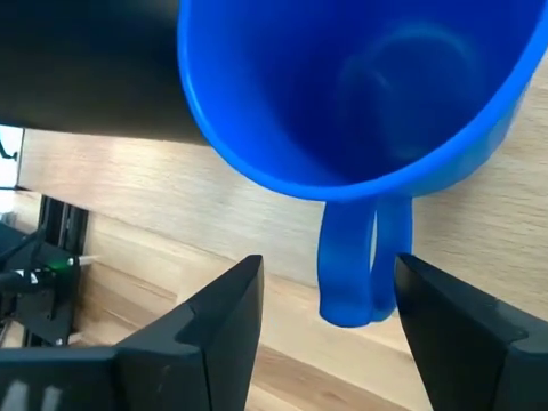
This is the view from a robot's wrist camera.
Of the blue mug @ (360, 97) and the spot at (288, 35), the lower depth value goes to the spot at (288, 35).
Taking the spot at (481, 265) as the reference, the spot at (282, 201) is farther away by 4.6 centimeters.
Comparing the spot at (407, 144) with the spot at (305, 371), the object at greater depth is the spot at (305, 371).
